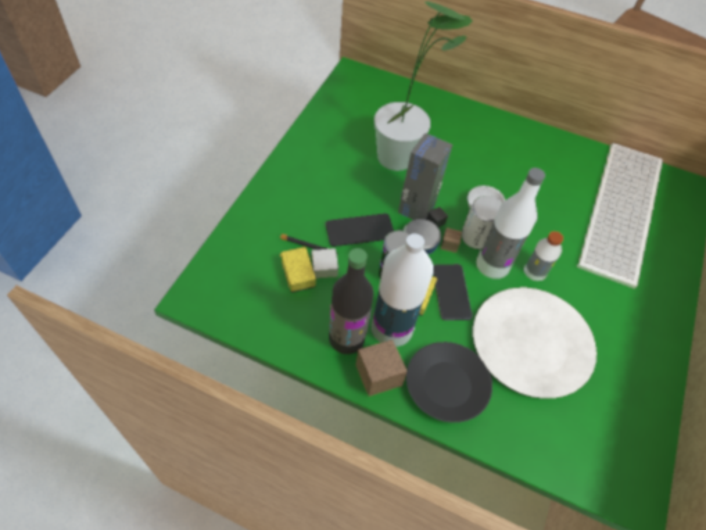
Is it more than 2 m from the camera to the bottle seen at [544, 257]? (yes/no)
No

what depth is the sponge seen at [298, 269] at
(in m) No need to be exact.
Approximately 1.3 m

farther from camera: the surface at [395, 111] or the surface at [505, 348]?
The surface at [395, 111]

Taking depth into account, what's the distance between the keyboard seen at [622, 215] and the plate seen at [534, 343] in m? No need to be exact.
Approximately 0.4 m

